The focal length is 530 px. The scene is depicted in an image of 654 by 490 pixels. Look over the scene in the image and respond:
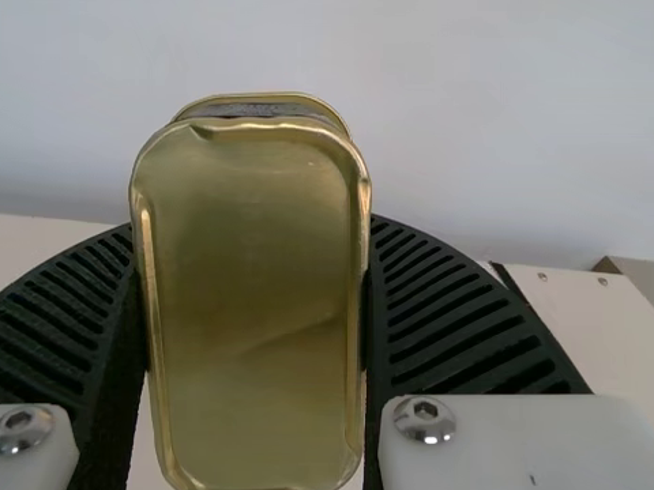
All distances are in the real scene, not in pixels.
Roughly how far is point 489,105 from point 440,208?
0.152 meters

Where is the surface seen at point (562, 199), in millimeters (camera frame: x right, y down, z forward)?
(338, -67, 781)

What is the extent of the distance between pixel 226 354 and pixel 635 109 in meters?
0.735

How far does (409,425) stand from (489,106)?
22.80 inches

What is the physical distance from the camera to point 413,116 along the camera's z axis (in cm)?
56.6

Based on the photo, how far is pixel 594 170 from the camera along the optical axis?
29.71 inches

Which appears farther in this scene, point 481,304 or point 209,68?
point 209,68

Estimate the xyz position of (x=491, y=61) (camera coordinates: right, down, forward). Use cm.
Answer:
(16.9, -18.9, 54.7)

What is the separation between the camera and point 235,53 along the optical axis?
17.37 inches

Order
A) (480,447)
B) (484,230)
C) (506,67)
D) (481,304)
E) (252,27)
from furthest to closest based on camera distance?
(484,230) > (506,67) > (252,27) > (481,304) > (480,447)

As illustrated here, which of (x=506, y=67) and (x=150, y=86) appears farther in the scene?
(x=506, y=67)

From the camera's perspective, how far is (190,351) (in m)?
0.111

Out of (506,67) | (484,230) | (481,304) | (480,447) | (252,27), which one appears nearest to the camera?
(480,447)

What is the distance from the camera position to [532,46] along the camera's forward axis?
0.550m

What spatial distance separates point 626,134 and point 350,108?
1.368 feet

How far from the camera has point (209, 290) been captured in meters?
0.108

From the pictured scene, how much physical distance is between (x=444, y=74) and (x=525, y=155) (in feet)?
0.647

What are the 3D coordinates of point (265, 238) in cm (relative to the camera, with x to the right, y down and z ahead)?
(-1.2, -0.1, 10.6)

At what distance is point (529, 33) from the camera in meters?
0.535

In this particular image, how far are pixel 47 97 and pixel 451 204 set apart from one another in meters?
0.485

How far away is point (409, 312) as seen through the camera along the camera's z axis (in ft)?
0.324

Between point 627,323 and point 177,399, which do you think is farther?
point 627,323

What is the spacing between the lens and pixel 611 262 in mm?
968
